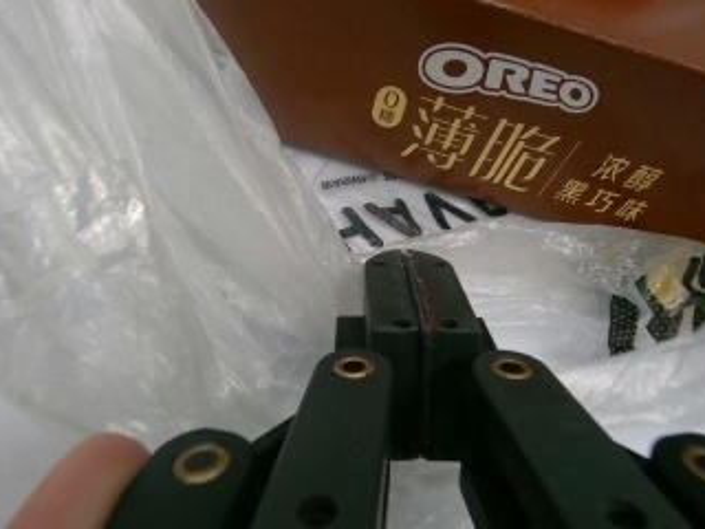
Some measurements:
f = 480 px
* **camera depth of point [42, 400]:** 8.0 centimeters
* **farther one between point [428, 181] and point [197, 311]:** point [428, 181]
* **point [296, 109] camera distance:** 11.1 centimeters
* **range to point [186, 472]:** 5.5 centimeters
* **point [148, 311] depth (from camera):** 9.0 centimeters
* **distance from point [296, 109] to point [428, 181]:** 3.8 centimeters
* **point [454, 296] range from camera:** 8.4 centimeters
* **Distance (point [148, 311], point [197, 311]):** 0.9 centimeters
